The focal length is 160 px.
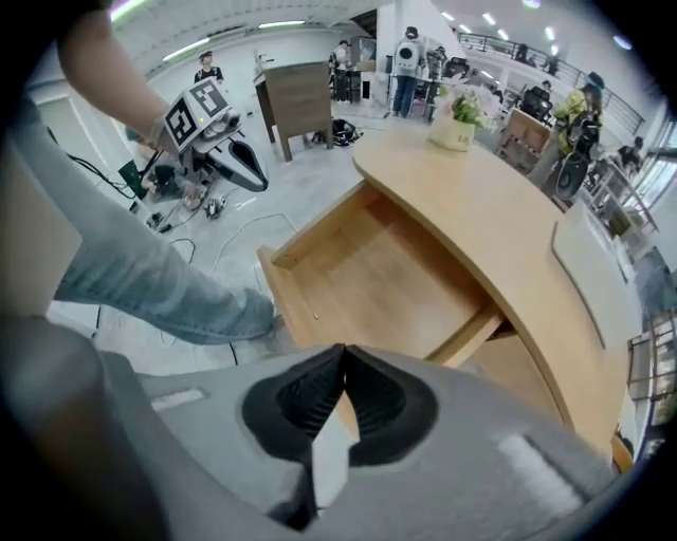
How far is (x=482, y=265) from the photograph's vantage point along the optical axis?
162mm

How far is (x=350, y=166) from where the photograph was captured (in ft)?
3.841

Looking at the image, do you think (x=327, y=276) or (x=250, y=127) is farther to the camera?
(x=250, y=127)

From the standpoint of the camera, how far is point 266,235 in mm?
828

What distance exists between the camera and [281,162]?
1295 mm

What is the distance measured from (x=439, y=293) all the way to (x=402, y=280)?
0.237 feet

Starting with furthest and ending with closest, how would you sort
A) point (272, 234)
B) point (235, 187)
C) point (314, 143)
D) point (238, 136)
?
point (314, 143) → point (235, 187) → point (272, 234) → point (238, 136)

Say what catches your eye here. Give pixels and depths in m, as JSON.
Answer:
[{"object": "drawer", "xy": [370, 276], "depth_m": 0.315}]

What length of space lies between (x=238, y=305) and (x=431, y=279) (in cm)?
53.2

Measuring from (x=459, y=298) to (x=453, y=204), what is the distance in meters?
0.163

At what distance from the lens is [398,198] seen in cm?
22.6

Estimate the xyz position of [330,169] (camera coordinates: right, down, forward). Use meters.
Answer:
(-0.091, -0.752, 1.157)

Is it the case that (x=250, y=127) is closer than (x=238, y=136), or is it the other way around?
(x=238, y=136)

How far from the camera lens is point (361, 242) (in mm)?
344

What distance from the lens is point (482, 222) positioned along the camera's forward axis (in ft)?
0.647

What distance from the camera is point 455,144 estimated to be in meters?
0.306

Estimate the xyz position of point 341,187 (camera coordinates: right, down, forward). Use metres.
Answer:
(-0.007, -0.524, 1.027)

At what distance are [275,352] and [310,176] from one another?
1155mm
